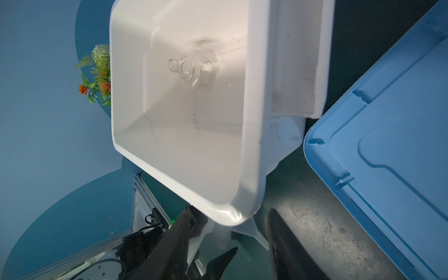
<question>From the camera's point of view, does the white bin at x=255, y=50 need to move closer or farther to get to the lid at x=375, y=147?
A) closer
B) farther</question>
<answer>B</answer>
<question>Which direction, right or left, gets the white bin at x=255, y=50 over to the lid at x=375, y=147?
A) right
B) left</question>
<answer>A</answer>
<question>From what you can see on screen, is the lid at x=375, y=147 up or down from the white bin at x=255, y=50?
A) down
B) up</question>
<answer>A</answer>
